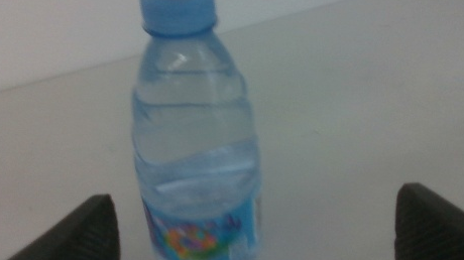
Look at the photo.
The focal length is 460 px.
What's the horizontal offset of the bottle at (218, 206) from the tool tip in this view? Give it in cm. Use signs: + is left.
1.7
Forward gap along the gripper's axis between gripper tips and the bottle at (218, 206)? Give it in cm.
10.0
